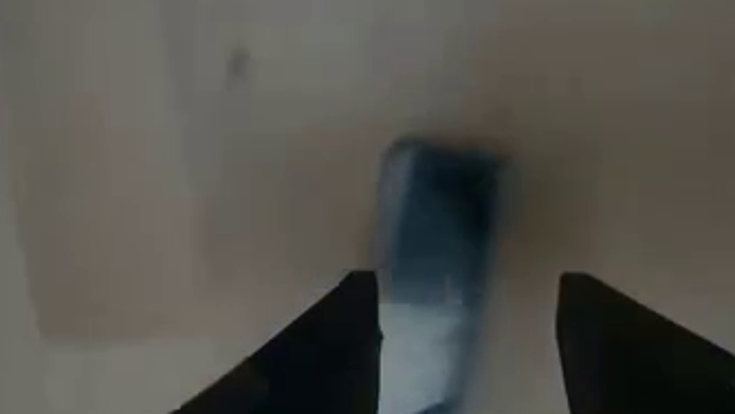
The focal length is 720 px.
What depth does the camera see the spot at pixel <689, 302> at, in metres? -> Looks like 0.141 m.
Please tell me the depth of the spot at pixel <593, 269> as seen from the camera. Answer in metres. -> The camera is 0.144 m from the spot at pixel <593, 269>.
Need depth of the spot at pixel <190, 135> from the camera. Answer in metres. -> It's roughly 0.155 m from the lens.
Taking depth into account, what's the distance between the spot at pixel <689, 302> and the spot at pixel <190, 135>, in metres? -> Around 0.110 m.
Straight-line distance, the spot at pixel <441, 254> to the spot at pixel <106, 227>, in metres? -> Just about 0.076 m.
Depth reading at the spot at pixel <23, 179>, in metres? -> Roughly 0.164 m.
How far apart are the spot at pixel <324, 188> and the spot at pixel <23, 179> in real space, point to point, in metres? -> Looks like 0.070 m.
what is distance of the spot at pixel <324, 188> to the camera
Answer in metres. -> Estimated at 0.151 m.
